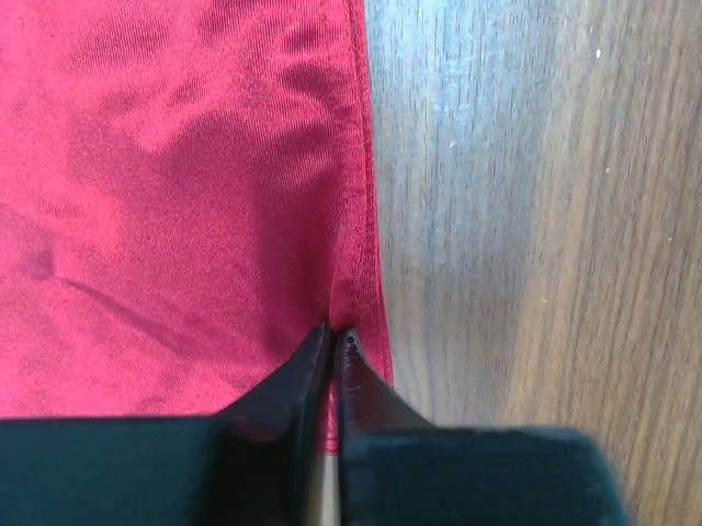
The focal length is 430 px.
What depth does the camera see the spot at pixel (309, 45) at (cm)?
About 11.8 cm
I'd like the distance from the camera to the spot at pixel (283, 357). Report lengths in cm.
About 15.6 cm
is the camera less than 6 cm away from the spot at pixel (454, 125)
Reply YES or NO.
NO
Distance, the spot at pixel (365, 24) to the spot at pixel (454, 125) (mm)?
About 39 mm
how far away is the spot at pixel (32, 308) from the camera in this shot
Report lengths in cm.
About 15.8 cm
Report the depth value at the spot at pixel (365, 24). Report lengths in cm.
About 12.0 cm
